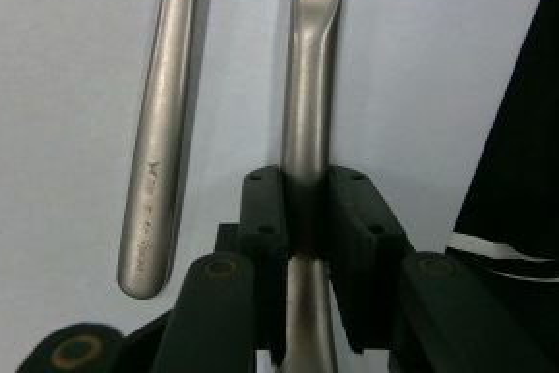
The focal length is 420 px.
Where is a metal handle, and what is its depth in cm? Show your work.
Pixel: (144, 259)
Endpoints: (140, 116), (183, 121)
Size in pixels = √((183 - 140)² + (121 - 116)²) = 43 px
True size ≈ 1.1 cm
Depth = focal length × true size / size in pixels = 420 × 1.1 / 43 = 10.7 cm
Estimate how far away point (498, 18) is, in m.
0.101
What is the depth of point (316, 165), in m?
0.096
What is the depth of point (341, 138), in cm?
10.3
